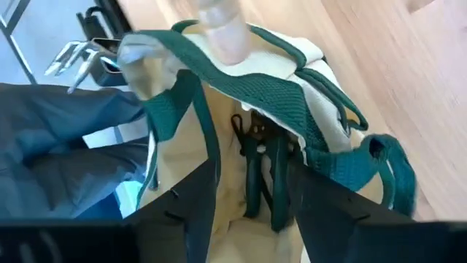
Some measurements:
**Question:** how far sideways is the bag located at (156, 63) from the tool tip
1) left 5.0 cm 2) right 5.0 cm
**Answer:** 1

**Question:** If I want the jaws centered on the bag vertically in the wrist view, how far up or down do I go?
1) up 4.5 cm 2) down 4.5 cm
**Answer:** 1

**Question:** Would a 2 cm advance of the TCP along its approach vector fall short of the bag?
1) No 2) Yes
**Answer:** 2

